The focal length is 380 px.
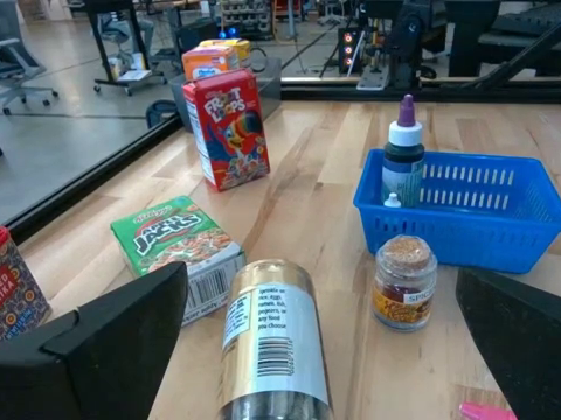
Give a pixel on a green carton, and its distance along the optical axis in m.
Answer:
(175, 238), 0.352 m

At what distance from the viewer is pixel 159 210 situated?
0.398 m

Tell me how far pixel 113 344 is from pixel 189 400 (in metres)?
0.228

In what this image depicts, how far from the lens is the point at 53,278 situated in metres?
0.390

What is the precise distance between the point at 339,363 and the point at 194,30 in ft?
13.332

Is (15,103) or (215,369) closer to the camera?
(215,369)

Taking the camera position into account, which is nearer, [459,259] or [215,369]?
[215,369]

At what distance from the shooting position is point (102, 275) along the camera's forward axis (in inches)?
15.15

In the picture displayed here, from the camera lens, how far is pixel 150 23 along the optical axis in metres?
3.866

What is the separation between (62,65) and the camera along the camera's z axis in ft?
15.731

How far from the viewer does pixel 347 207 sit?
1.509 feet

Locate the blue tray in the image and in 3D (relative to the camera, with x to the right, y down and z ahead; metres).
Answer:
[462,203], at (0.206, -0.007, 0.423)

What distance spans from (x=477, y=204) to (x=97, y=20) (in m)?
4.162

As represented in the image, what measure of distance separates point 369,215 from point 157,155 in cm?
42.7

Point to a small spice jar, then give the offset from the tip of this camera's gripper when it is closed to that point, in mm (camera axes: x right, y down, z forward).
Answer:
[406,284], offset (80, 35, 166)

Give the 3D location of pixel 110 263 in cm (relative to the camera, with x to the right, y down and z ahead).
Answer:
(-18.0, 5.6, 40.3)

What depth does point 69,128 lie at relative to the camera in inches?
130.14

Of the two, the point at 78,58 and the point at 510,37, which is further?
the point at 78,58

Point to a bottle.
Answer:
[403,158]

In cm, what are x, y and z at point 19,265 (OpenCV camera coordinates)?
(-20.5, 4.4, 29.9)

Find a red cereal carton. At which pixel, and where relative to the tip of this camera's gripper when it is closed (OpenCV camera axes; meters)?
[226, 126], offset (-0.081, -0.126, 0.374)

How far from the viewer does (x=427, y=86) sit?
0.797 metres
